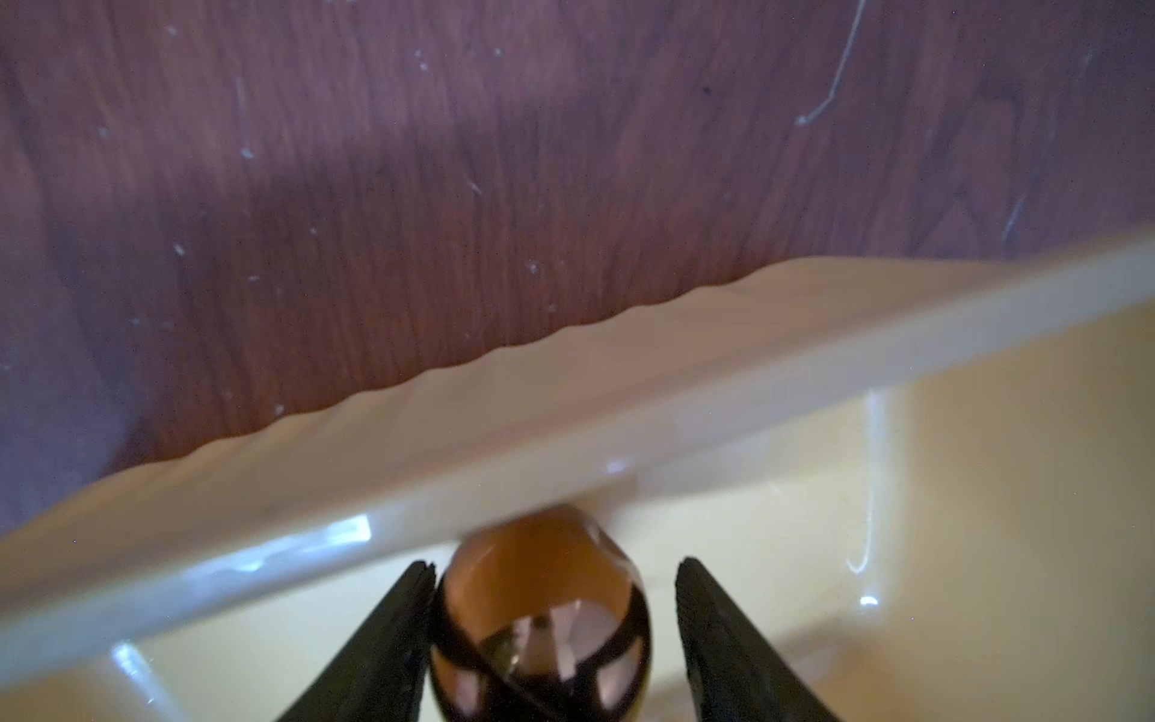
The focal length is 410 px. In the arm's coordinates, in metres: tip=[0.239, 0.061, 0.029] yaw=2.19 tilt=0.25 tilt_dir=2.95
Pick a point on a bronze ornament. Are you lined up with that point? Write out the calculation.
Bronze ornament: pixel (539, 624)
Going straight down, the gripper lands at: (561, 585)
Gap right in the picture ~ -0.008 m
Gap up in the picture ~ 0.015 m, ignoring height (the point only appears below the landing spot because of the viewpoint)
Picture right, in the arm's axes = (cos(yaw), sin(yaw)) = (cos(2.19), sin(2.19)) = (-0.580, 0.814)
Picture up, in the arm's axes = (-sin(yaw), cos(yaw)) = (-0.814, -0.580)
Move = gap right * picture right + gap up * picture up = -0.008 * (-0.580, 0.814) + 0.015 * (-0.814, -0.580) = (-0.008, -0.015) m
New position = tip + move = (0.239, 0.061) + (-0.008, -0.015) = (0.231, 0.046) m
Distance to move = sqrt((-0.008)**2 + (-0.015)**2) = 0.017 m
Lined up (within 0.02 m)? 0.017 < 0.02, so yes
